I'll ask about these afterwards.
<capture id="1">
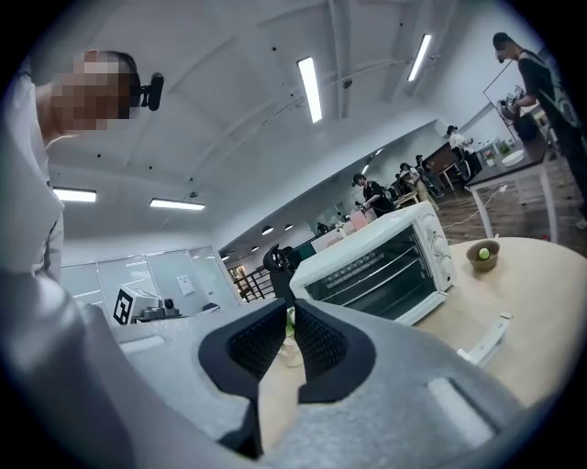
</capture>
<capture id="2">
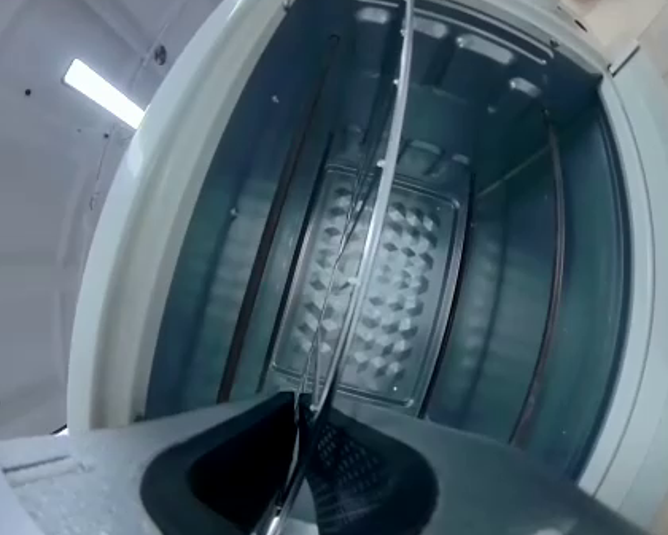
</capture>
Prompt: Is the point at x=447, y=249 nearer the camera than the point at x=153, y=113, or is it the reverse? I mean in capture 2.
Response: point at x=153, y=113

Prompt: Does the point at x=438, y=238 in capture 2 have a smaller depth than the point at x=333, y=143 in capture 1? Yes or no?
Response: yes

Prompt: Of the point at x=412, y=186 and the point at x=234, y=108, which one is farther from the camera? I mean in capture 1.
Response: point at x=412, y=186

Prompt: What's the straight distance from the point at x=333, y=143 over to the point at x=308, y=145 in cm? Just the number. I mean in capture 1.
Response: 64

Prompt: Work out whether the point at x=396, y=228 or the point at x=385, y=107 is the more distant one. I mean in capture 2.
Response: point at x=396, y=228

